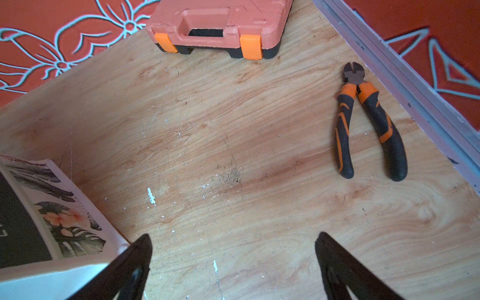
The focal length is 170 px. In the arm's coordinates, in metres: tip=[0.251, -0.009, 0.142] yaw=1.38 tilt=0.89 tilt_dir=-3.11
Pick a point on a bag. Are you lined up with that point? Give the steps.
Bag: pixel (64, 221)
Where the gripper would land if lowered vertically: (263, 231)
Offset right in the picture ≈ -0.259 m
Offset up in the picture ≈ 0.009 m
Picture right, in the arm's axes = (cos(yaw), sin(yaw)) = (cos(1.38), sin(1.38)) = (0.190, 0.982)
Picture up, in the arm's axes = (-sin(yaw), cos(yaw)) = (-0.982, 0.190)
Move = offset right × picture right + offset up × picture up = -0.259 × (0.190, 0.982) + 0.009 × (-0.982, 0.190) = (-0.058, -0.253) m
New position = tip + move = (0.251, -0.009) + (-0.058, -0.253) = (0.193, -0.262) m
Length of the move = √((-0.058)² + (-0.253)²) = 0.260 m
Lined up (within 0.02 m)? 0.260 ≥ 0.02, so no
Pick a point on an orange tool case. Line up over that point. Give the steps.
Orange tool case: pixel (215, 23)
Where the gripper would land if lowered vertically: (263, 231)
Offset right in the picture ≈ -0.062 m
Offset up in the picture ≈ 0.325 m
Picture right, in the arm's axes = (cos(yaw), sin(yaw)) = (cos(1.38), sin(1.38)) = (0.190, 0.982)
Picture up, in the arm's axes = (-sin(yaw), cos(yaw)) = (-0.982, 0.190)
Move = offset right × picture right + offset up × picture up = -0.062 × (0.190, 0.982) + 0.325 × (-0.982, 0.190) = (-0.331, 0.001) m
New position = tip + move = (0.251, -0.009) + (-0.331, 0.001) = (-0.080, -0.008) m
Length of the move = √((-0.331)² + 0.001²) = 0.331 m
Lined up before moving (within 0.02 m)? 0.331 ≥ 0.02, so no
